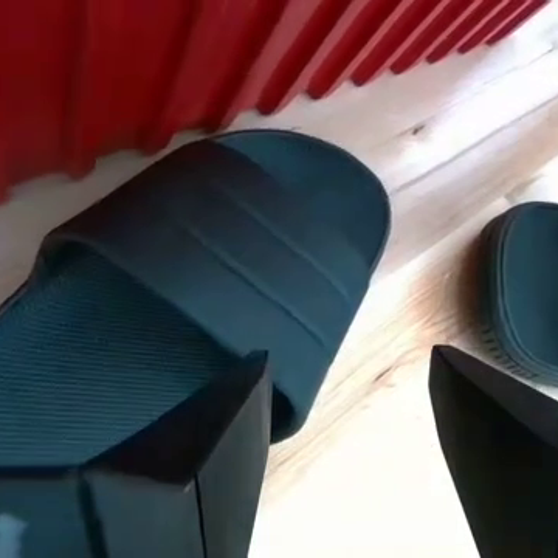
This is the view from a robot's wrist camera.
From the wrist camera, does the slide at (183, 295) show up left or right of the gripper?
left
find the forward offset of the slide at (183, 295) from the fingertips along the gripper's pointing direction
(in cm)
4.0
